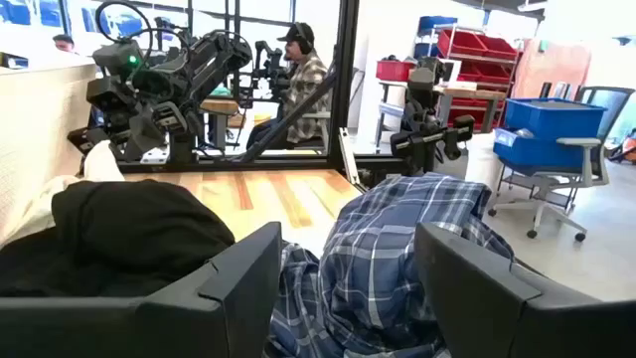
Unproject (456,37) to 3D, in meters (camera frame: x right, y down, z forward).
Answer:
(1.423, -1.531, 3.355)

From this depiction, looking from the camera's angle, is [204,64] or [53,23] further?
[53,23]

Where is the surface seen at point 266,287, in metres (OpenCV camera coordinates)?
(-0.015, 0.028, 0.087)

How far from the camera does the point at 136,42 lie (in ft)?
1.775

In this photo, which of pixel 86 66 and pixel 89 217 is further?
pixel 86 66

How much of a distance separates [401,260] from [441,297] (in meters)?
0.115

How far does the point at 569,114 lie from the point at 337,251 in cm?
276.2

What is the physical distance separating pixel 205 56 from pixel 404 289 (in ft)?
2.268

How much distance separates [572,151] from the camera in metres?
2.368

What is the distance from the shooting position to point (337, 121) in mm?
889

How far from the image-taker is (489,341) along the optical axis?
67mm

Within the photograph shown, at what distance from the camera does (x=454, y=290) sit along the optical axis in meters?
0.080

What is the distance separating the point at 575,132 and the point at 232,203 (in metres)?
2.690

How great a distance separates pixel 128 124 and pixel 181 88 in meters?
0.132

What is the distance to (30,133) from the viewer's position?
17.13 inches

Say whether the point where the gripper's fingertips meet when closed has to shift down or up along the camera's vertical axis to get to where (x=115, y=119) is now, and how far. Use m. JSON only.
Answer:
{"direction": "up", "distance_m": 0.125}

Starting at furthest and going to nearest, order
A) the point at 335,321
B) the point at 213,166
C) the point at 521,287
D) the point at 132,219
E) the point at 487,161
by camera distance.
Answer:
the point at 487,161 → the point at 213,166 → the point at 132,219 → the point at 335,321 → the point at 521,287

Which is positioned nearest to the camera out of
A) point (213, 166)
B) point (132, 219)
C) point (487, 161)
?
point (132, 219)

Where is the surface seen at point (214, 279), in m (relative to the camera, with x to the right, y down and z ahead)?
(-0.022, 0.020, 0.067)

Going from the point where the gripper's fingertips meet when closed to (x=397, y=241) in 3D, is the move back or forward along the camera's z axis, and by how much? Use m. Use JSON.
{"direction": "forward", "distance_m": 0.101}

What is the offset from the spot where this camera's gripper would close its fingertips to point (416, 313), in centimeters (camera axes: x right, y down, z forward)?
(4.9, 6.2, 8.9)

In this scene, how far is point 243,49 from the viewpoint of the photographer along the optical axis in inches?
31.73

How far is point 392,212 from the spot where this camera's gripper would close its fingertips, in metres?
0.139

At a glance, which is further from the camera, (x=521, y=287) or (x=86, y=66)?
(x=86, y=66)

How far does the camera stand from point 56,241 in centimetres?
40.1

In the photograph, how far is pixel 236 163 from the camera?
0.844m

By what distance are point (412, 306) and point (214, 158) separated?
2.378 ft
